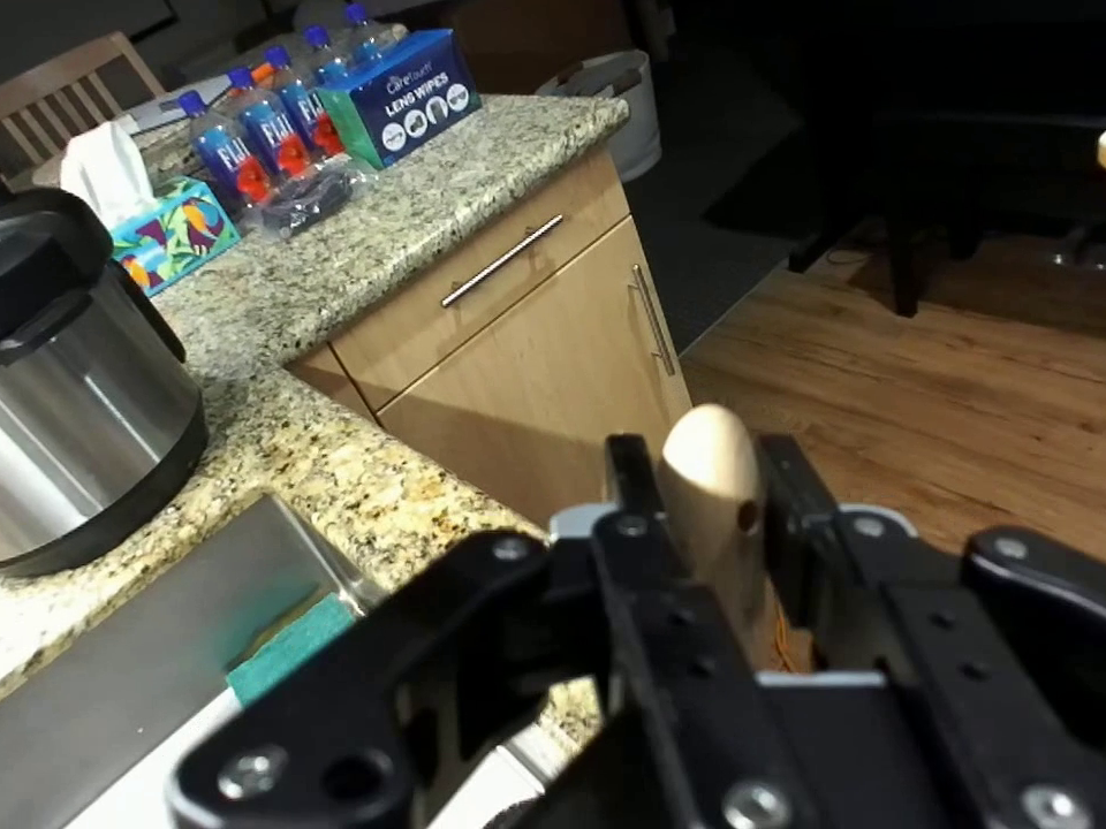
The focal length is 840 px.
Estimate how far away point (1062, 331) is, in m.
1.643
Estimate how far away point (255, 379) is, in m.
0.830
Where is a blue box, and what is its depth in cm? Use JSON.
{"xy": [410, 97], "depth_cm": 115.8}
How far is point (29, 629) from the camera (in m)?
0.647
